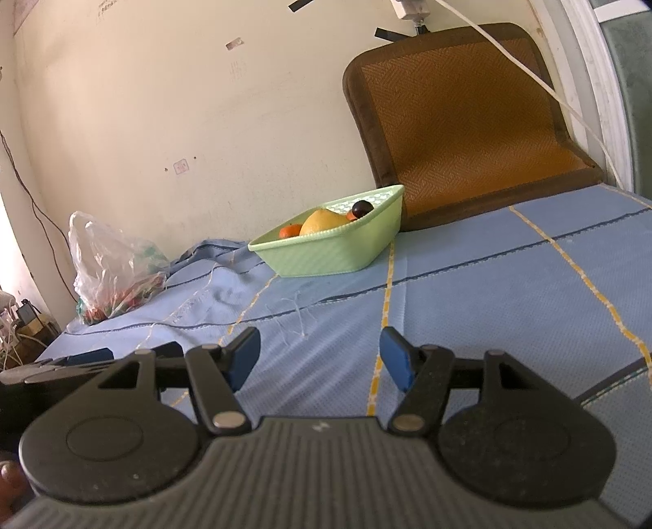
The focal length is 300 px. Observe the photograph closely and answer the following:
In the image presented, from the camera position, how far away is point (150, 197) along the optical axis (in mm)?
577

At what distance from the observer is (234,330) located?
11.24 inches

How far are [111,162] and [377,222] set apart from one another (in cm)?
61.6

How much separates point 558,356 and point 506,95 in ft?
1.460

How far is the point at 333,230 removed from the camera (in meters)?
0.283

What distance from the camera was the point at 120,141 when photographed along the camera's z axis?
1.746 feet

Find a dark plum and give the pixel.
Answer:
(362, 208)

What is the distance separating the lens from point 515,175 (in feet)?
1.320

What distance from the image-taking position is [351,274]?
0.309 m

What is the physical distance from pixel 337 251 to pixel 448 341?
156mm

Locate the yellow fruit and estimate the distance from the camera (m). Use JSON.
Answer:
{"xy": [322, 221], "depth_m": 0.320}

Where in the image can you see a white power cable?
[534, 76]

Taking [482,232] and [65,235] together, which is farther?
[65,235]

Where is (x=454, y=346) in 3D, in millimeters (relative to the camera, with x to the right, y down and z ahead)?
(82, 51, 163)

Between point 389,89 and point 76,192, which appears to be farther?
point 76,192

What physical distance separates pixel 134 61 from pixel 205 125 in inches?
9.90

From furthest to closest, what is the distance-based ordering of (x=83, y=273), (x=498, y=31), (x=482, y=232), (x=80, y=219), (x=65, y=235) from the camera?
1. (x=65, y=235)
2. (x=83, y=273)
3. (x=80, y=219)
4. (x=498, y=31)
5. (x=482, y=232)

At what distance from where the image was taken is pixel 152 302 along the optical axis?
19.69 inches

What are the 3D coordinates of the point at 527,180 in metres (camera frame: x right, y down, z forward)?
(0.340, -0.130, 0.396)

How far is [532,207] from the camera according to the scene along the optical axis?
0.941ft
